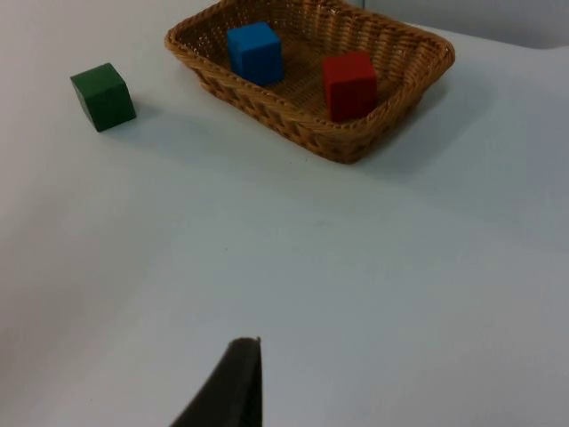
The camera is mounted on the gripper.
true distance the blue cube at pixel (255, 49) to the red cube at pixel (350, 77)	12.1 centimetres
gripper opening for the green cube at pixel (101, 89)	5.2 centimetres
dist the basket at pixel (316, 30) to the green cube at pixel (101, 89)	27.2 centimetres
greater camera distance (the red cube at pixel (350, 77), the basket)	the basket
